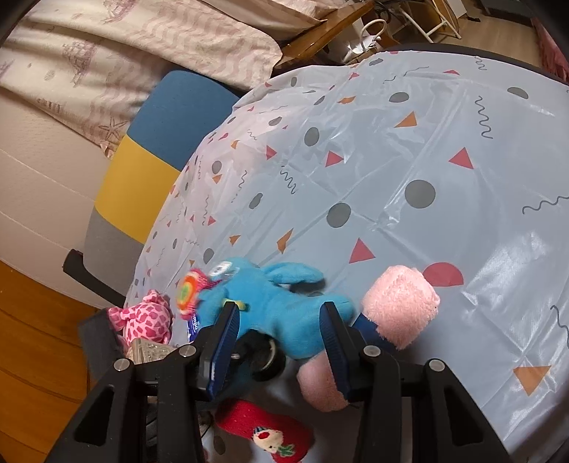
Operator: Give me the range from the camera to the point at (412, 101).
Robot: Roughly 0.228 m.
Operator: Does the gap between the lens and the pink sock at (395, 306) exceed 0.3 m?
Robot: no
Operator: Which lies at a shorter distance from the camera: the red sock at (269, 436) or the pink spotted plush at (143, 317)?
Robot: The red sock, by the look of it.
Operator: For the log: distance between the red sock at (269, 436) and the round table at (432, 173)?
Robot: I'd say 0.270 m.
